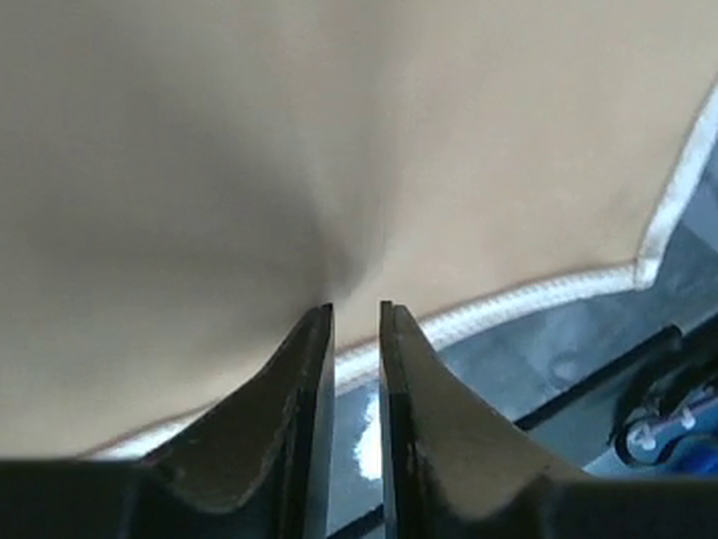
Say how far the surface at 688,180 is from the surface at 289,396.
~15.8cm
How far does the surface at 688,180 lie from the point of view of this shot?
~21.7cm
How much further away from here is the surface at 710,75 than the surface at 170,21?
~9.8cm
